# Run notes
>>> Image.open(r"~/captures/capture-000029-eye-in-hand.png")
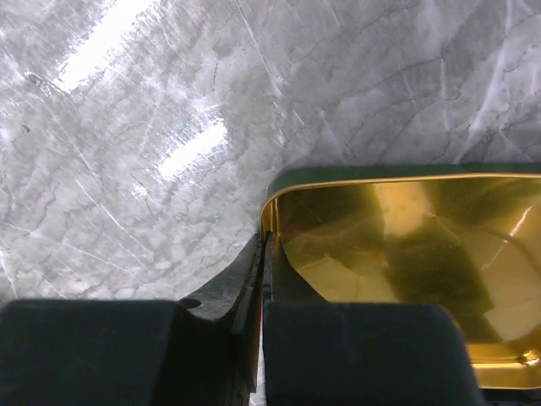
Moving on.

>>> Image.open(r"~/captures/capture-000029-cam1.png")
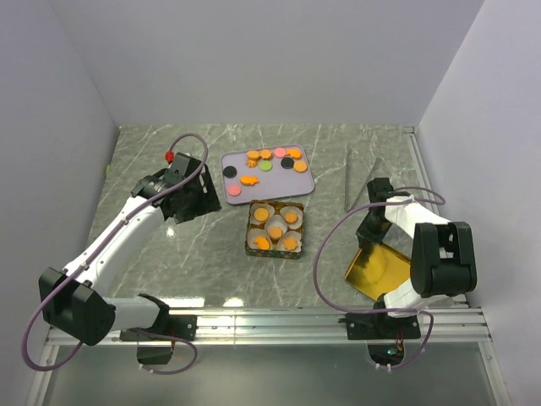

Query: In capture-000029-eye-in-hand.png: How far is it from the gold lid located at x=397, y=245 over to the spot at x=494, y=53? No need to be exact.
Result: The segment joining the gold lid located at x=397, y=245 and the spot at x=494, y=53 has a length of 85mm.
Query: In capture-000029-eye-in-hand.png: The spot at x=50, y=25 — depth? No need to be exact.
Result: The image puts the spot at x=50, y=25 at a depth of 95mm.
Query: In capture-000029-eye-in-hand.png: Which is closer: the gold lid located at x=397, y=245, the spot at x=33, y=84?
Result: Checking the gold lid located at x=397, y=245 against the spot at x=33, y=84, the one with less depth is the spot at x=33, y=84.
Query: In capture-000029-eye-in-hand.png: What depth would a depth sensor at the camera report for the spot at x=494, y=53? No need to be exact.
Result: The depth of the spot at x=494, y=53 is 94mm.
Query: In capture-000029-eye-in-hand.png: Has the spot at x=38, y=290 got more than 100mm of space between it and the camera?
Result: Yes
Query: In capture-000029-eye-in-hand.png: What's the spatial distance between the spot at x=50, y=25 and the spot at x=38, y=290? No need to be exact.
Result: The distance from the spot at x=50, y=25 to the spot at x=38, y=290 is 157mm.
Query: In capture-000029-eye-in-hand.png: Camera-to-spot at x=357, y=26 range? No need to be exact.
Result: The distance from the camera to the spot at x=357, y=26 comes out to 91mm.
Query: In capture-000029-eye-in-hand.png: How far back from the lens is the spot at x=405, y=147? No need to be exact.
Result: Looking through the camera, the spot at x=405, y=147 is about 116mm away.
